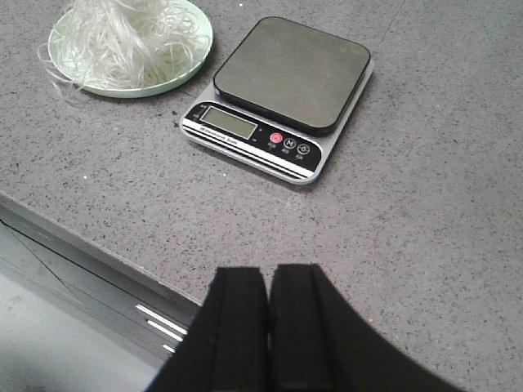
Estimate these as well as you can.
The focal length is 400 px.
the scale located at <274, 108> width, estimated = 0.142 m
foreground pick, the plate located at <202, 51> vs the display located at <216, 118> = the display
